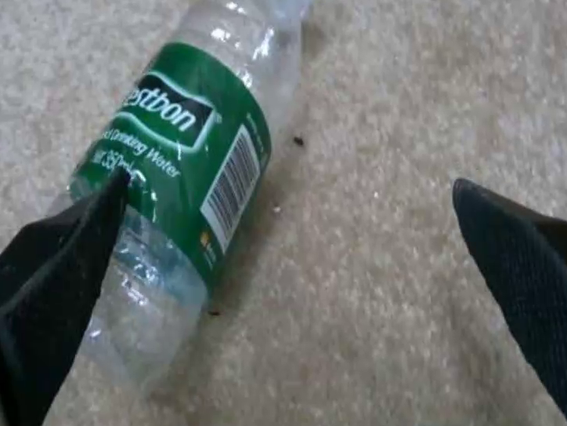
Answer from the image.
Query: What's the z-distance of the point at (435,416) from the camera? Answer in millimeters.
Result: 144 mm.
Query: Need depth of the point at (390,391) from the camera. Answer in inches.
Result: 5.8 in.
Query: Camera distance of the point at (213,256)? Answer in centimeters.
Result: 13.5 cm.
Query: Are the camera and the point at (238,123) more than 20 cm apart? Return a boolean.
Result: False
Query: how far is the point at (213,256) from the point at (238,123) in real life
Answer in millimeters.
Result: 38 mm.
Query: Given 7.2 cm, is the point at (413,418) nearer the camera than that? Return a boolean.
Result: False
